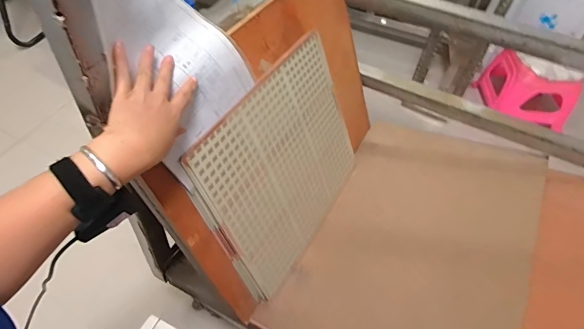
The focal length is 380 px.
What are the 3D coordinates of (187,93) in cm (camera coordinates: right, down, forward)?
(-13.5, -9.2, 48.8)

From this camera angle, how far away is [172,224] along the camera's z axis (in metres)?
0.55

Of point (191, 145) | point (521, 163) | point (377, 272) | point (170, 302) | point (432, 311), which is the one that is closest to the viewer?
point (191, 145)

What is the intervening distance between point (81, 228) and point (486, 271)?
65.0cm

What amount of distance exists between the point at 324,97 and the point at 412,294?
0.42 metres

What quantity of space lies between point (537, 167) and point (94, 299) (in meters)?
1.14

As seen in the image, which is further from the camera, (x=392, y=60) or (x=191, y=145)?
(x=392, y=60)

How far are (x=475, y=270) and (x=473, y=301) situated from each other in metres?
0.07

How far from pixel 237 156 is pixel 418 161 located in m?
0.52

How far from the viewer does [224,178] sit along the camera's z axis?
1.924ft

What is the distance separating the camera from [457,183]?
2.857ft

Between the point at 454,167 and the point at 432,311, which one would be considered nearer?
the point at 432,311

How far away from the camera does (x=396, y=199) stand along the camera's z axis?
0.85 metres

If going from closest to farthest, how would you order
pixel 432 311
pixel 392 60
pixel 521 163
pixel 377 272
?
1. pixel 432 311
2. pixel 377 272
3. pixel 521 163
4. pixel 392 60

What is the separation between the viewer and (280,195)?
704 mm

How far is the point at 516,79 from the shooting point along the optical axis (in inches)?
54.08

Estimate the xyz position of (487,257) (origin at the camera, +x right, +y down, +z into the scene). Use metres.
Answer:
(0.358, 0.170, 0.711)

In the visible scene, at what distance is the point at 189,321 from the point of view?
98.3 cm

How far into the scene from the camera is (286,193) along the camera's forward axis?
2.357 feet

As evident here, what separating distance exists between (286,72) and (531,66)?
1072mm

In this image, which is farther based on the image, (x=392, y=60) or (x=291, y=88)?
(x=392, y=60)

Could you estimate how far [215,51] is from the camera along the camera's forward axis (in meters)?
0.56

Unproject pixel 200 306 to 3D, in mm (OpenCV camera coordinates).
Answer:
(-224, 346, 915)
